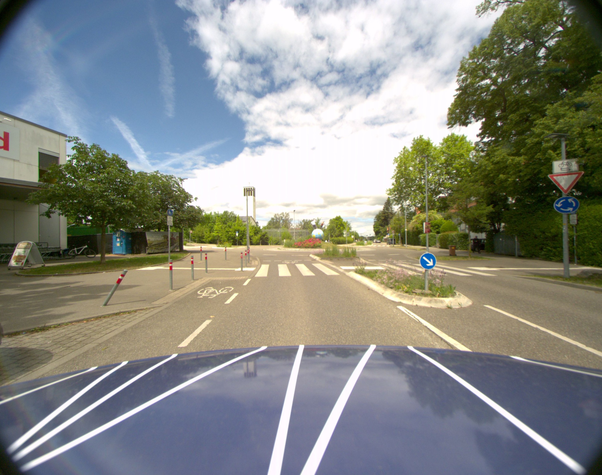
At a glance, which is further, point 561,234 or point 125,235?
point 125,235

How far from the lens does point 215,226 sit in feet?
173

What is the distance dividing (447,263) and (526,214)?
23.7 ft

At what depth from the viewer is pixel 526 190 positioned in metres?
16.8

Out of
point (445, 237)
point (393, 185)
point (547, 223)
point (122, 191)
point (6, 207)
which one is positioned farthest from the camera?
point (393, 185)

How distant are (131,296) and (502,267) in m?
16.9

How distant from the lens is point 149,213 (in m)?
13.3

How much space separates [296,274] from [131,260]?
12.5m

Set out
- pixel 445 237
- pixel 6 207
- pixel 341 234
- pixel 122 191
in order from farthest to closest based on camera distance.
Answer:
pixel 341 234 > pixel 445 237 > pixel 6 207 > pixel 122 191

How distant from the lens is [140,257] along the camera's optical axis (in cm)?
1721

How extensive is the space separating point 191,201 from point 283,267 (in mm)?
15894

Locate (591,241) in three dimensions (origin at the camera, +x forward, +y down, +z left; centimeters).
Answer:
(1092, 7, -1493)

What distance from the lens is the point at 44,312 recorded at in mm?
4880

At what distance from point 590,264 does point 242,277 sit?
17548mm

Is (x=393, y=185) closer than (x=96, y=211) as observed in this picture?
No

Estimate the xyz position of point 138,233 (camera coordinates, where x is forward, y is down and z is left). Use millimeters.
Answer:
(18213, -555, 14124)

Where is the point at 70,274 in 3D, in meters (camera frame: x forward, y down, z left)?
(9.61, 1.58, 10.51)

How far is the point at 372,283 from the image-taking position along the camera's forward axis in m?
6.95

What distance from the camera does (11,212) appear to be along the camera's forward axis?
590 inches

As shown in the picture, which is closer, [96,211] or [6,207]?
[96,211]

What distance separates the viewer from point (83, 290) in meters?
6.86

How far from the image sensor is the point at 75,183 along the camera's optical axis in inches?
410

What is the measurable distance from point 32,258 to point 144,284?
29.4ft
